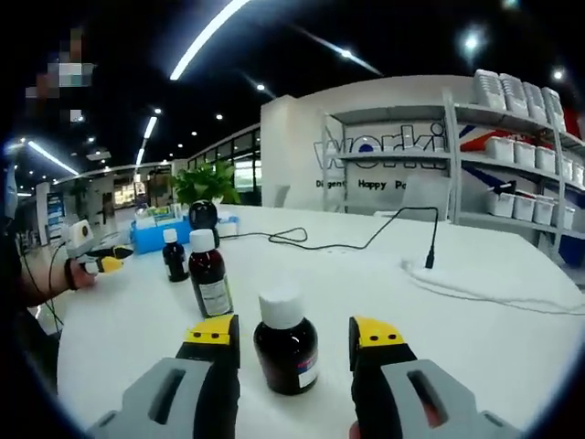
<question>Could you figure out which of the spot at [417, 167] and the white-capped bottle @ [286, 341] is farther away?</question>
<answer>spot at [417, 167]</answer>
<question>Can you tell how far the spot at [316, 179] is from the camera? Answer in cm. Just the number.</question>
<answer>292.3</answer>
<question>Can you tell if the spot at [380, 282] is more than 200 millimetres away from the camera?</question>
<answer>Yep</answer>
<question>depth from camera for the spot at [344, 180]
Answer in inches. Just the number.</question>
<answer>102.2</answer>
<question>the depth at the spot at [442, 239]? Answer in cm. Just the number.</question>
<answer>51.4</answer>
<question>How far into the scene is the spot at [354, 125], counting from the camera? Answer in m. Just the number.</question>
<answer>2.388</answer>
